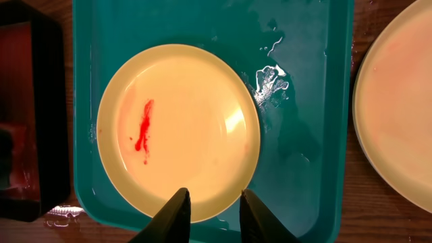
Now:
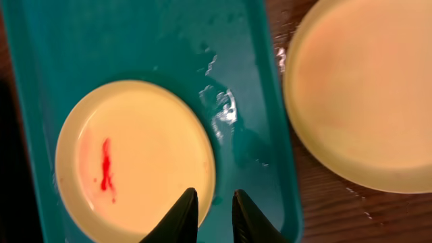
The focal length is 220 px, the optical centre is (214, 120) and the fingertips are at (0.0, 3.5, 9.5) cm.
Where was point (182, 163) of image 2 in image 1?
[222, 140]
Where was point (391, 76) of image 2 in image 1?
out of view
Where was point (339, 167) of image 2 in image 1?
[395, 182]
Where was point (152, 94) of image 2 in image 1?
[206, 64]
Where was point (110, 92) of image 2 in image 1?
[163, 54]
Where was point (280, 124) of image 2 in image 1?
[339, 123]
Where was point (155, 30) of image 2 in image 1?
out of view
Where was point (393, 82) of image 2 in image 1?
out of view
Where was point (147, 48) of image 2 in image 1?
[211, 15]
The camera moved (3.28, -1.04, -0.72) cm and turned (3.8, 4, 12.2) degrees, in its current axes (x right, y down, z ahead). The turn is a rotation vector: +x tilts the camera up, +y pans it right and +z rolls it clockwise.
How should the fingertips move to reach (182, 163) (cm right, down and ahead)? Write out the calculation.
In image 1: (222, 140)
Lens distortion: small
With the camera's turn undone = (222, 140) rotated by (-3.8, -4, -12.2) degrees = (212, 154)
Parallax in x = 212 - 182 = 30 px
Pixels from centre = 212 - 214 = -2 px
Depth = (focal length * move right - pixels from centre * move ahead) / parallax = (220 * 3.28 - (-2) * (-0.72)) / 30 = (721.6 - 1.44) / 30 = 720.16 / 30 = 24.0 cm
Right of the camera = (x - centre x) * depth / focal length = (182 - 214) * 24.0 / 220 = -3.5 cm
Down from the camera = (y - centre y) * depth / focal length = (163 - 120) * 24.0 / 220 = 4.7 cm
Offset = (right, down, depth) - fingertips = (-3.5, 4.7, 24.0) - (0.0, 3.5, 9.5) = (-3.5, 1.2, 14.5) cm
Between the fingers? no
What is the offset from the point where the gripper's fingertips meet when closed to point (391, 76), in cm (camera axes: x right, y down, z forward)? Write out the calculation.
In image 1: out of view, so can't triangulate
Depth ≈ 18.9 cm
Right of the camera ≈ 15.5 cm
Down from the camera ≈ -3.8 cm
Offset = (right, down, depth) - fingertips = (15.5, -3.8, 18.9) - (0.0, 3.5, 9.5) = (15.5, -7.3, 9.4) cm
Between the fingers? no
